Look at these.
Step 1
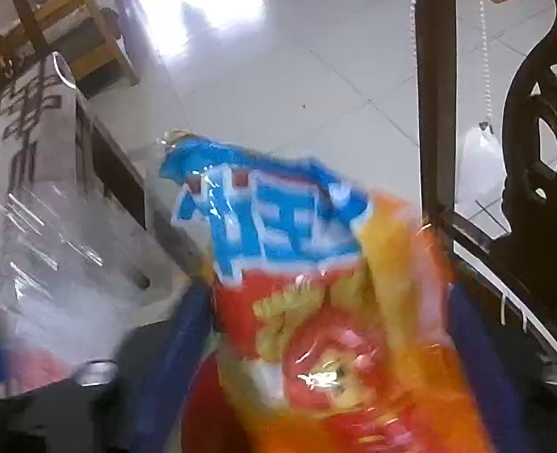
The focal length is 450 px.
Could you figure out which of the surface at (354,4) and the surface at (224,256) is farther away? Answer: the surface at (354,4)
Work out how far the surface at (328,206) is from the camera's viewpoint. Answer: 12.2 cm
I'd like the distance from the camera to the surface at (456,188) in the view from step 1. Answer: 55.6 cm
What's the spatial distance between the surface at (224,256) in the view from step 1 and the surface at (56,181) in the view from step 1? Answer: 41.1 cm
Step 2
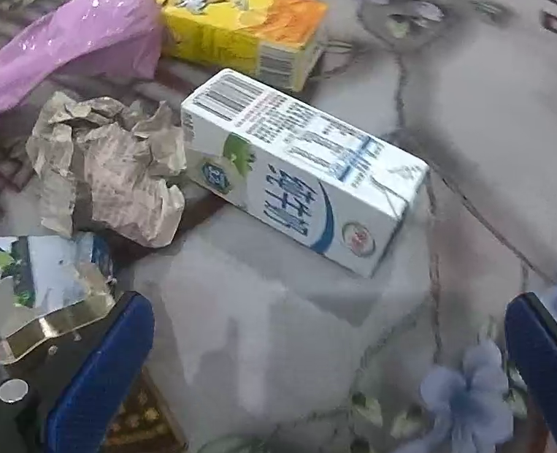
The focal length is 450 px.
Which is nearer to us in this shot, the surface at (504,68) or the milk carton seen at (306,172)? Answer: the milk carton seen at (306,172)
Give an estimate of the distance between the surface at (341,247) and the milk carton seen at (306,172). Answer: 4.2 cm
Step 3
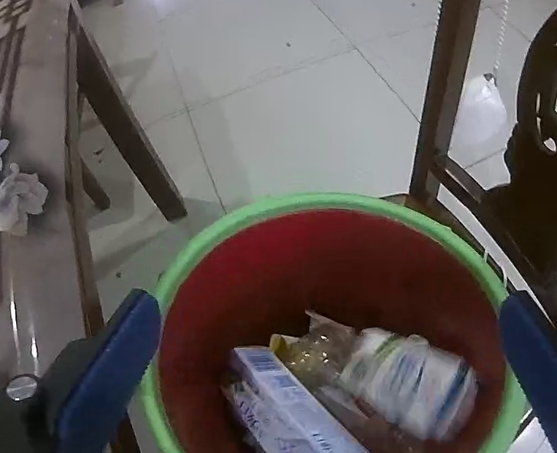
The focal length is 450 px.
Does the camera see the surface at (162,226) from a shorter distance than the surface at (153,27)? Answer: yes
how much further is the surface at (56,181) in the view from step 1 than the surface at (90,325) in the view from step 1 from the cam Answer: 10.4 cm
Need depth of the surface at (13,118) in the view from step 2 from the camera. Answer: 26.0 cm
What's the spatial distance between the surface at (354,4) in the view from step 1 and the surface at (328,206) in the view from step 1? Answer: 207.3 cm
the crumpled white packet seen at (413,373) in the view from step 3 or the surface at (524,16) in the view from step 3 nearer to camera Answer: the crumpled white packet seen at (413,373) in the view from step 3
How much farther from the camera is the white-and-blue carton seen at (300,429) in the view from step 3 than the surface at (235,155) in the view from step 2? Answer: 9.9 cm
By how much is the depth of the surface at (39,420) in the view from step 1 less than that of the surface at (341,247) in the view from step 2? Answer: 13.3 cm
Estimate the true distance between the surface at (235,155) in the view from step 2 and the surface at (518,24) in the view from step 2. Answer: 31.7 cm
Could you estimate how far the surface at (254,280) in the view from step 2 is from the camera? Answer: 21.5 cm
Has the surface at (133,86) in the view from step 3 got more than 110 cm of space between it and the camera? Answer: yes
